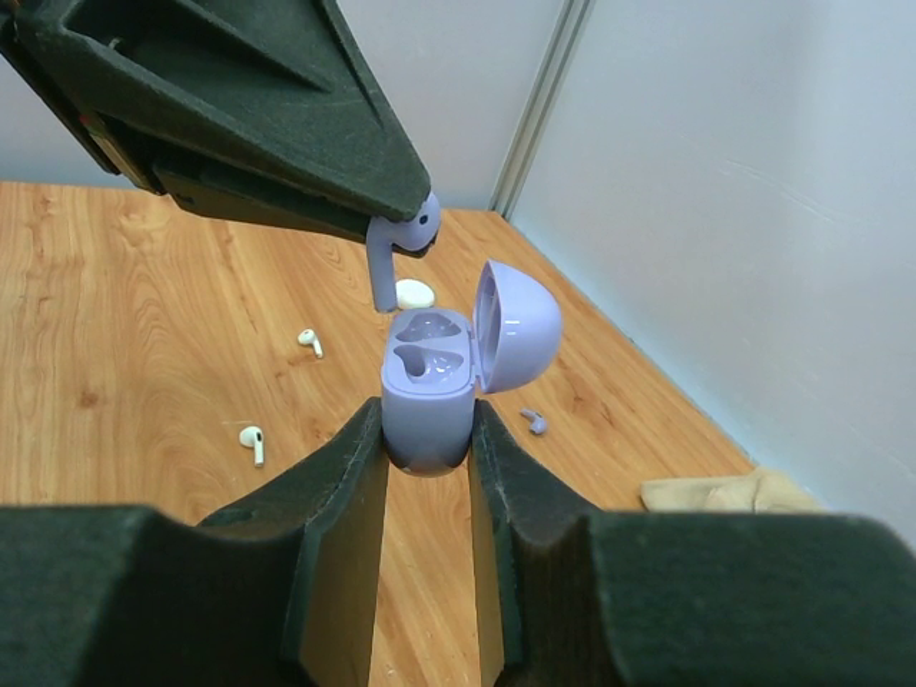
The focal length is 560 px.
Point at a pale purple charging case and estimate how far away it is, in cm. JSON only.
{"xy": [440, 357], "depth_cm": 12.7}
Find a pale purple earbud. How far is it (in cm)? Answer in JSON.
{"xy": [411, 235], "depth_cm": 13.1}
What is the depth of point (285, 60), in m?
0.125
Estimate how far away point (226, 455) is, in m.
0.404
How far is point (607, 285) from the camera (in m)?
0.786
